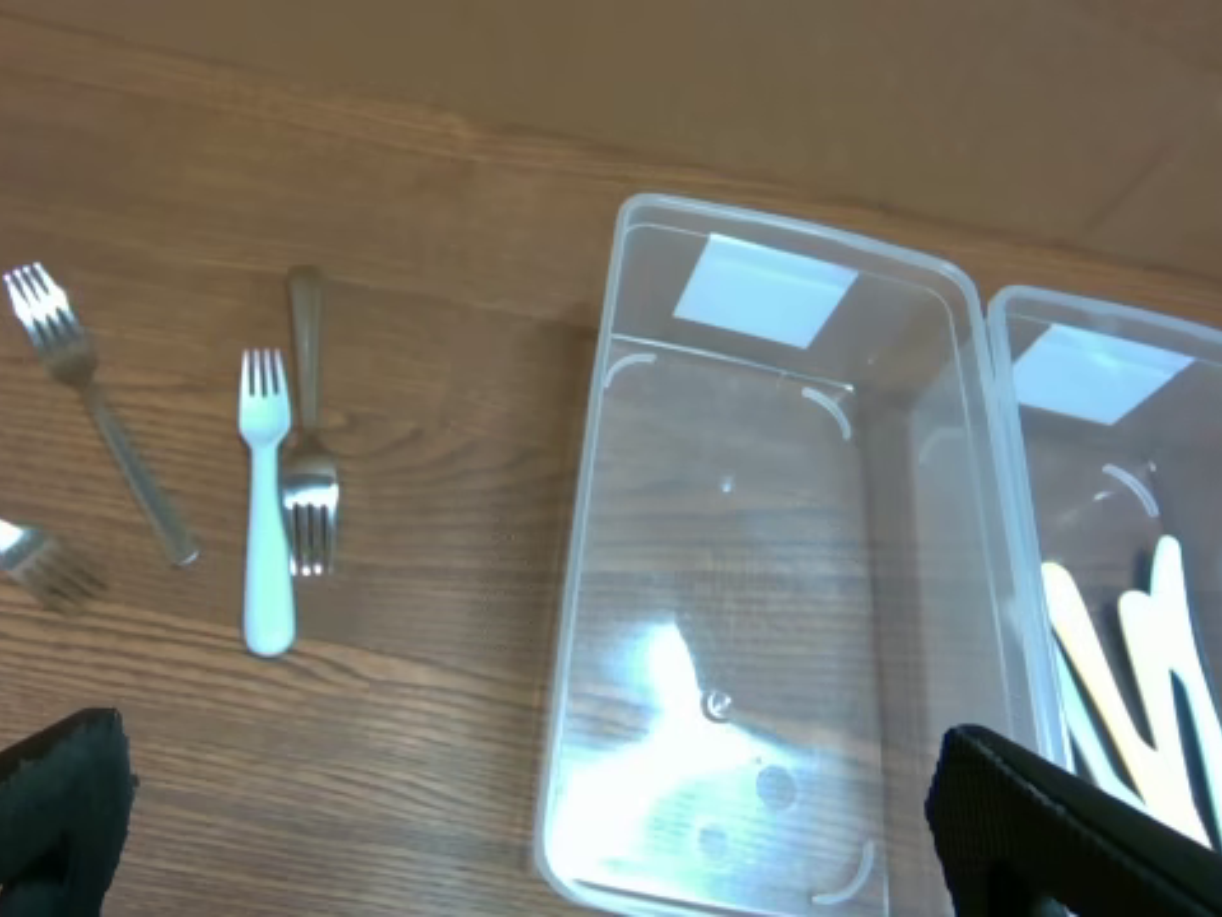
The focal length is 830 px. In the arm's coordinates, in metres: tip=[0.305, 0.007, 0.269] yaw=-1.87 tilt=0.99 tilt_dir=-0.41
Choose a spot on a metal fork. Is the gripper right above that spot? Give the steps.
Metal fork: pixel (42, 309)
Spot straight below the gripper: (415, 887)
Gap right in the image ≈ -0.212 m
Gap up in the image ≈ 0.259 m
Image right, in the arm's axes = (cos(yaw), sin(yaw)) = (cos(-1.87), sin(-1.87)) = (-0.295, -0.956)
Image up, in the arm's axes = (-sin(yaw), cos(yaw)) = (0.956, -0.295)
Move = gap right × image right + gap up × image up = -0.212 × (-0.295, -0.956) + 0.259 × (0.956, -0.295) = (0.310, 0.126) m
Goal = tip + move = (0.305, 0.007) + (0.310, 0.126) = (0.615, 0.133) m
Length of the move = √(0.310² + 0.126²) = 0.335 m
Lined up (within 0.02 m)? 0.335 ≥ 0.02, so no
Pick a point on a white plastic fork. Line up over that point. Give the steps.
White plastic fork: pixel (263, 390)
Spot straight below the gripper: (415, 887)
Gap right in the image ≈ -0.096 m
Gap up in the image ≈ 0.226 m
Image right, in the arm's axes = (cos(yaw), sin(yaw)) = (cos(-1.87), sin(-1.87)) = (-0.295, -0.956)
Image up, in the arm's axes = (-sin(yaw), cos(yaw)) = (0.956, -0.295)
Move = gap right × image right + gap up × image up = -0.096 × (-0.295, -0.956) + 0.226 × (0.956, -0.295) = (0.244, 0.025) m
Goal = tip + move = (0.305, 0.007) + (0.244, 0.025) = (0.549, 0.032) m
Length of the move = √(0.244² + 0.025²) = 0.245 m
Lined up before the move (within 0.02 m)? 0.245 ≥ 0.02, so no
